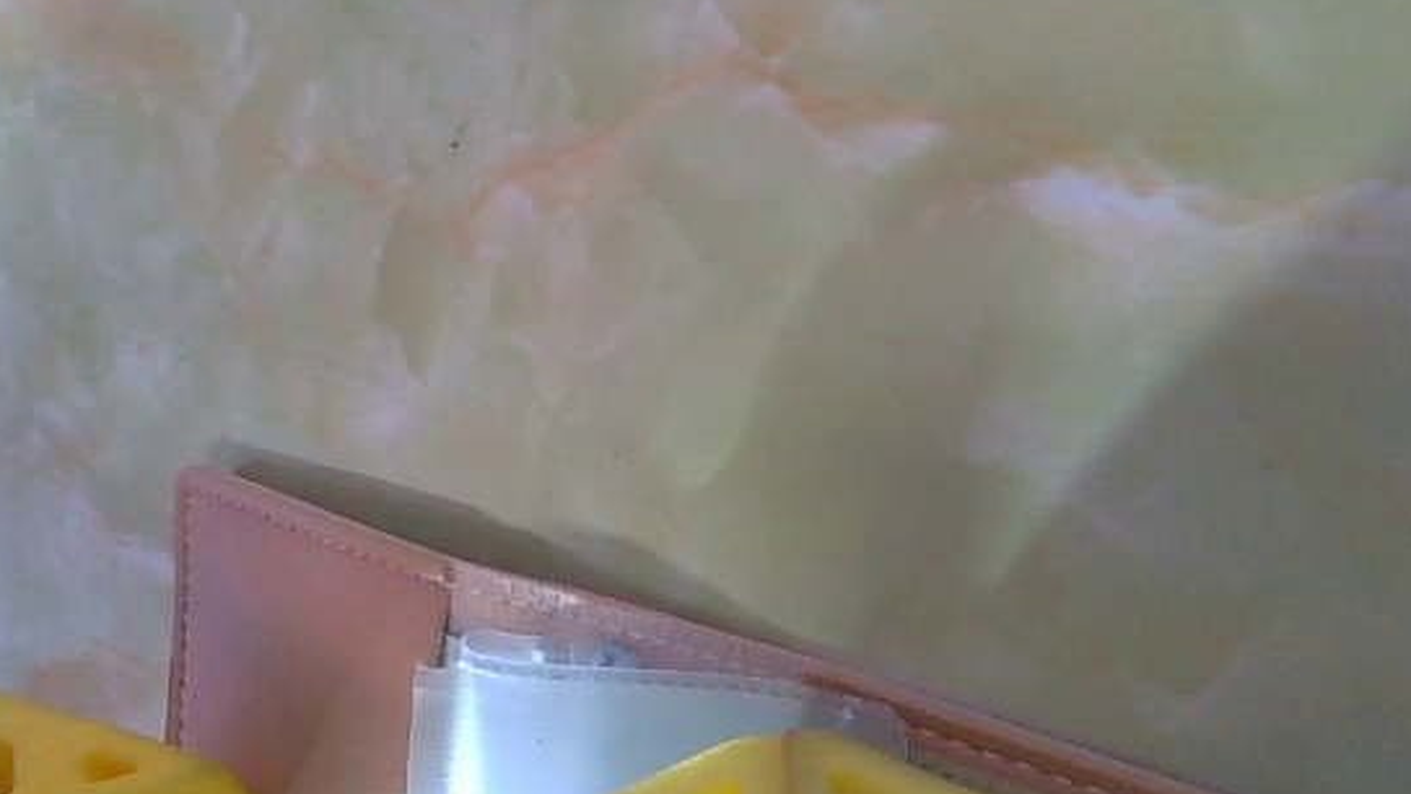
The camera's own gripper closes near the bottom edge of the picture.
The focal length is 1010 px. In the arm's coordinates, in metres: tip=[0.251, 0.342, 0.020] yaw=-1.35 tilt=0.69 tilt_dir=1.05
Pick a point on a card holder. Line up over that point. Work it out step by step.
Card holder: at (312, 613)
Going straight down, the gripper lands at: (826, 758)
Gap right in the image ≈ -0.074 m
Gap up in the image ≈ 0.008 m
Image right, in the arm's axes = (cos(yaw), sin(yaw)) = (cos(-1.35), sin(-1.35)) = (0.219, -0.976)
Image up, in the arm's axes = (-sin(yaw), cos(yaw)) = (0.976, 0.219)
Move = gap right × image right + gap up × image up = -0.074 × (0.219, -0.976) + 0.008 × (0.976, 0.219) = (-0.008, 0.074) m
New position = tip + move = (0.251, 0.342) + (-0.008, 0.074) = (0.243, 0.416) m
Length of the move = √((-0.008)² + 0.074²) = 0.074 m
Lined up already (within 0.02 m)? 0.074 ≥ 0.02, so no
